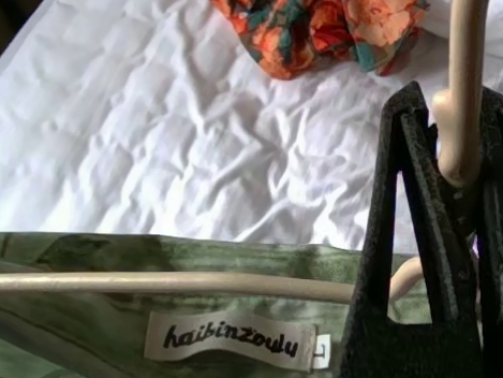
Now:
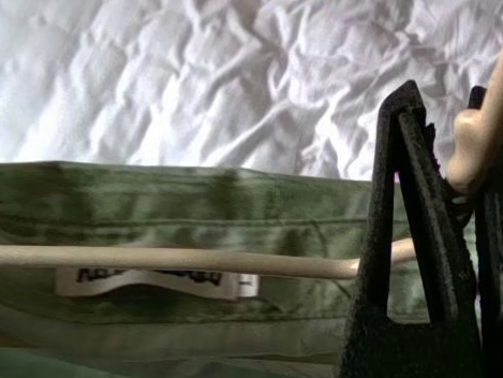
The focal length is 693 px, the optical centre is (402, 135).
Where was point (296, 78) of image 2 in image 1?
[295, 178]
